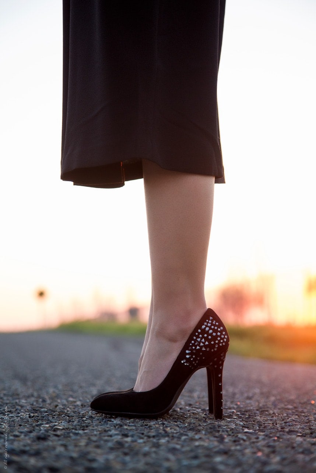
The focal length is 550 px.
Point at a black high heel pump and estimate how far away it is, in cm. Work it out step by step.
Pixel: (178, 376)
Edge pixels: (110, 415), (228, 341)
Apparent span = sqrt((228 - 110)**2 + (415 - 341)**2) = 139 px
Real span ~ 22.0 cm
Depth = focal length * real span / apparent span = 550 * 22.0 / 139 = 87.1 cm
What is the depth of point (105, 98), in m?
0.864
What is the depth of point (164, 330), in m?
0.890
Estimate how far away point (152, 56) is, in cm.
86.6
